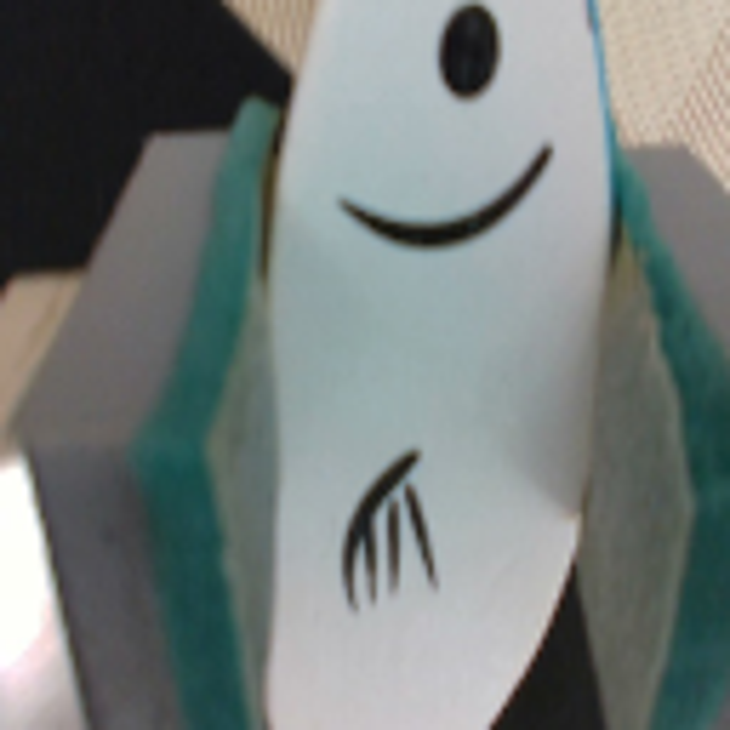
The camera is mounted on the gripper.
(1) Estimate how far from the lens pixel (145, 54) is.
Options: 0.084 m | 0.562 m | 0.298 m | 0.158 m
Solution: 0.158 m
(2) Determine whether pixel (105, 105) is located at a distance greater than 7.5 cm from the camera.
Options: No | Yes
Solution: Yes
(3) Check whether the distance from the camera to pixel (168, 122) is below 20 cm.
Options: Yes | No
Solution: Yes
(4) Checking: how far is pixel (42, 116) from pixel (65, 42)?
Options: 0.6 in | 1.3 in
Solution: 0.6 in
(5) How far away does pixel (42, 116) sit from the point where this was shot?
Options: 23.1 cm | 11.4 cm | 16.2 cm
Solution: 16.2 cm
